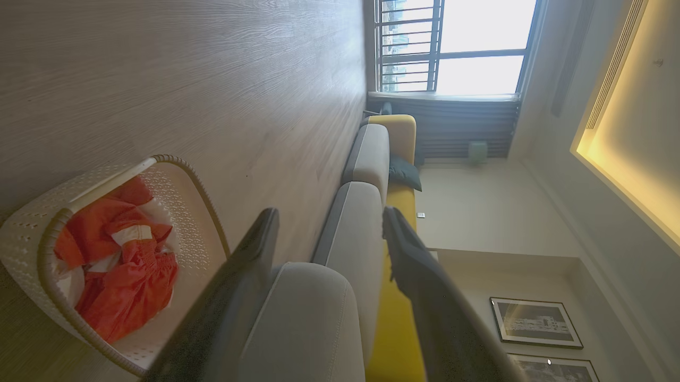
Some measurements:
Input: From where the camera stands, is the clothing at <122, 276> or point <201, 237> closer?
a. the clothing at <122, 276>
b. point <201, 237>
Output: a
